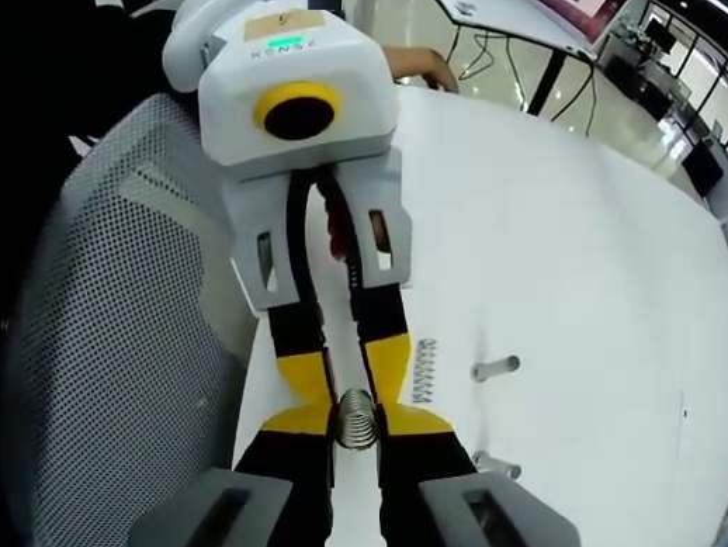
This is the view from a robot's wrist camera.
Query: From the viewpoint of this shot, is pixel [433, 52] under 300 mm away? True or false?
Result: false
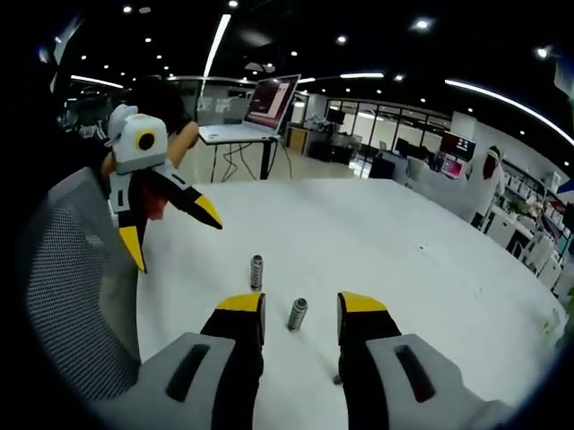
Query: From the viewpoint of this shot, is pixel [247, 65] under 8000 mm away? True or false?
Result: true
